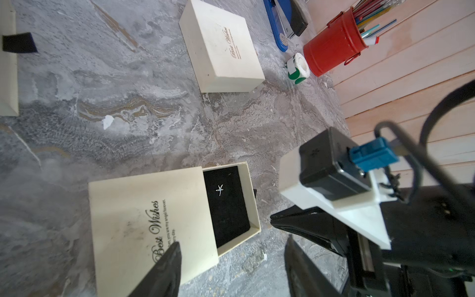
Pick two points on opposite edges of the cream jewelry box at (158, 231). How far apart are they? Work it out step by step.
Physical size ≈ 13.8 cm
Endpoints: (92, 241), (258, 217)
Size in the image = √((258 − 92)² + (241 − 217)²) = 168 px
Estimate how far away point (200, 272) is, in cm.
12.7
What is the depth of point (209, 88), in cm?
20.8
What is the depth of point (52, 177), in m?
0.117
